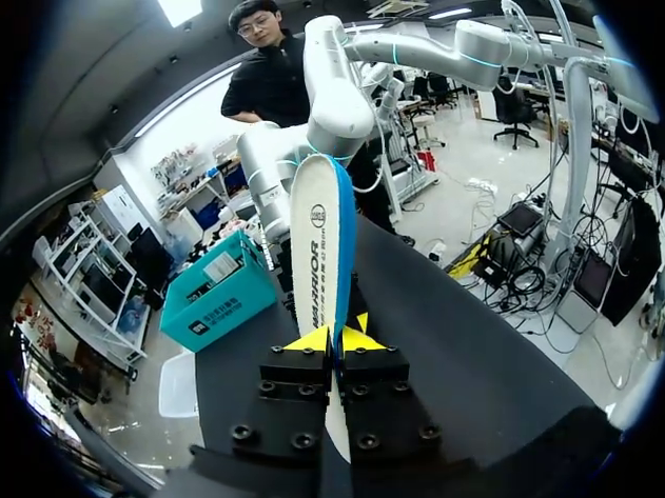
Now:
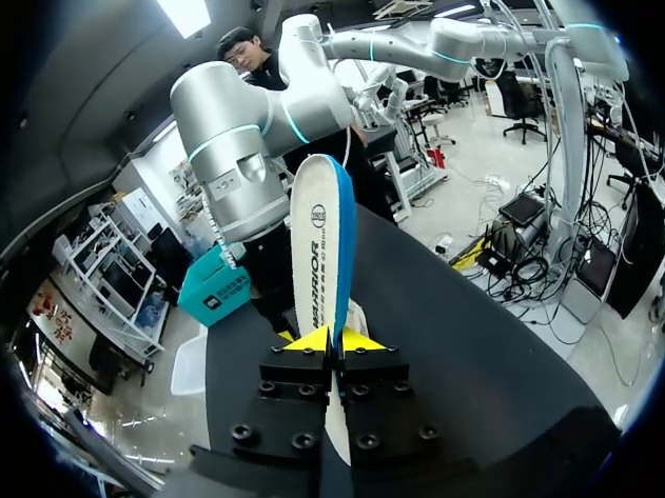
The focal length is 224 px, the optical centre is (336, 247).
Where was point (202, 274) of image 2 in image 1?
[186, 292]
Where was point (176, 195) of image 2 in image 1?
[157, 193]
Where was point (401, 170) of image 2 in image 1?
[393, 172]
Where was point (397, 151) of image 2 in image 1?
[391, 153]
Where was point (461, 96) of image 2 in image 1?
[449, 98]
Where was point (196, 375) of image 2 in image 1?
[184, 393]
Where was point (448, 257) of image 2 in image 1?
[442, 265]
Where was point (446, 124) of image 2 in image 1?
[435, 126]
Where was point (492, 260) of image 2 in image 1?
[488, 270]
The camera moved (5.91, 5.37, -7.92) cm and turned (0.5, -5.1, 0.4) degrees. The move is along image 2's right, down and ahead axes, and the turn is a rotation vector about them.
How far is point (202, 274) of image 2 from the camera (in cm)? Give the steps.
Same point in image 1: (186, 292)
Lens distortion: too large to triangulate
Depth by eye ≈ 77.4 cm
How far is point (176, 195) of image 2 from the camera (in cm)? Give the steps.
Same point in image 1: (157, 193)
Lens distortion: too large to triangulate
Depth by eye ≈ 367.8 cm
